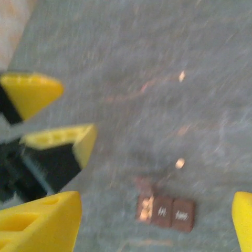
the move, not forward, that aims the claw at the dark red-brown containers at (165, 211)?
Move the gripper 1.2 cm right and 16.3 cm down.
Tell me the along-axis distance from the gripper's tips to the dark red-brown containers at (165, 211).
Approximately 13.7 cm.
